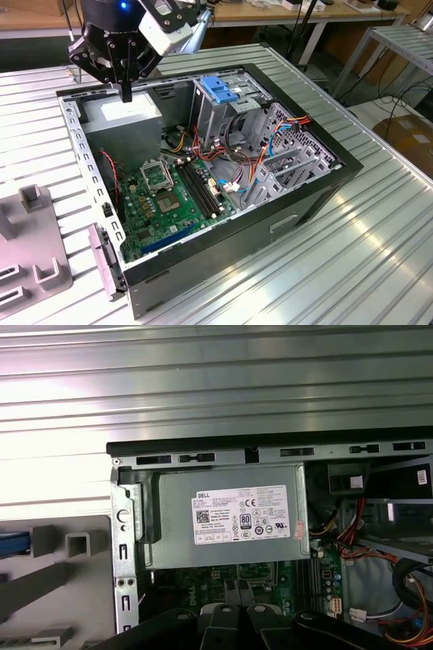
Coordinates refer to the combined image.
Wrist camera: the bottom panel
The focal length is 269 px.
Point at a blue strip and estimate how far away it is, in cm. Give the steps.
Position in the image: (13, 543)
Endpoints: (15, 532), (15, 555)
Apparent span = 555 − 532 = 23 px
Physical span ≈ 2.6 cm
Distance = focal length × physical span ÷ apparent span = 269 × 2.6 ÷ 23 = 30.4 cm
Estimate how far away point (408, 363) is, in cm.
38.7
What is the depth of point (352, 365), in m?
0.39
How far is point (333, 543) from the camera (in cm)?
34.4
